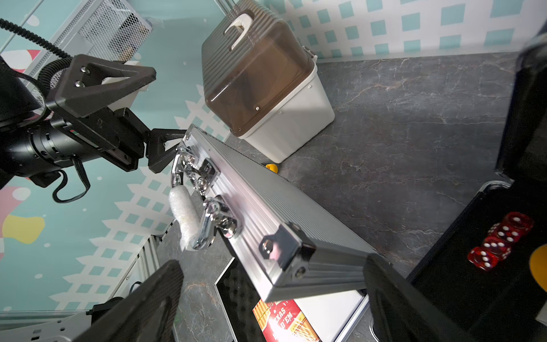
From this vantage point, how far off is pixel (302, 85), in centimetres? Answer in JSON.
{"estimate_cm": 36.3}
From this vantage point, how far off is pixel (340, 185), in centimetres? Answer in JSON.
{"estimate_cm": 36.5}
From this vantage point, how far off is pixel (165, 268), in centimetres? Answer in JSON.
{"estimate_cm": 8.2}
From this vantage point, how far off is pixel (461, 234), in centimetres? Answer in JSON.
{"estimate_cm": 23.2}
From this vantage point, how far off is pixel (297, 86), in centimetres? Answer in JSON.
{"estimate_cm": 36.2}
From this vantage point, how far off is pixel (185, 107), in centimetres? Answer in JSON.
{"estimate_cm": 63.8}
